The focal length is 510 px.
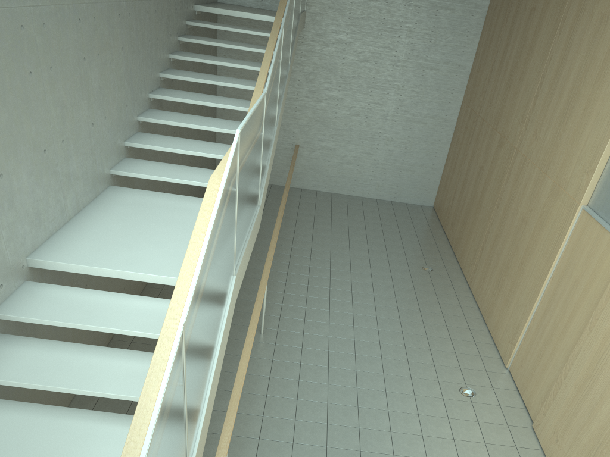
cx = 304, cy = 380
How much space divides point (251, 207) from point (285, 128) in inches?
265

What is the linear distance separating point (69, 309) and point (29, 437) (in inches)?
39.4

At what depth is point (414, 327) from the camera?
22.2 feet

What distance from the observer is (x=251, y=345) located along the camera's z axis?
4.49 metres

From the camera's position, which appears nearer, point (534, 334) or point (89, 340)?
point (89, 340)

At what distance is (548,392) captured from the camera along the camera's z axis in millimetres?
5223

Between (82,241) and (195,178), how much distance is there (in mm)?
1634

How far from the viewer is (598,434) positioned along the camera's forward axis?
14.0 feet

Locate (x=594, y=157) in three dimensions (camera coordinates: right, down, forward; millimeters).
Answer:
(2777, -2138, 4860)

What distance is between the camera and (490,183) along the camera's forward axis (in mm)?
7588

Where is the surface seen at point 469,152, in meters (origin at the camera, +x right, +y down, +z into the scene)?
(2.87, -3.96, 8.81)

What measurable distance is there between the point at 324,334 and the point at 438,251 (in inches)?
148

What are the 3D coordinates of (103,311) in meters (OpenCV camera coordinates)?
(-1.43, -0.49, 3.60)

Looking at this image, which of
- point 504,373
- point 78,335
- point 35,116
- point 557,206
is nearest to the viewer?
point 35,116

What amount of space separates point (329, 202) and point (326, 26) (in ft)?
9.82

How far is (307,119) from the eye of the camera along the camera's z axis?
32.8 ft

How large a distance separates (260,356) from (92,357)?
8.45 ft

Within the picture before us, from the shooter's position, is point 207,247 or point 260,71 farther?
point 260,71

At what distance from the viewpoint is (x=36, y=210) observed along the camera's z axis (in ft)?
12.6

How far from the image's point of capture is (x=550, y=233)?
18.2 ft

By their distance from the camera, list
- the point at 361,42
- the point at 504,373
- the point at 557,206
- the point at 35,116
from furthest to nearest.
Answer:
the point at 361,42 > the point at 504,373 > the point at 557,206 > the point at 35,116

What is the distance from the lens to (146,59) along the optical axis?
5.77 meters

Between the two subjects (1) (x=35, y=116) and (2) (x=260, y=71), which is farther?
(2) (x=260, y=71)
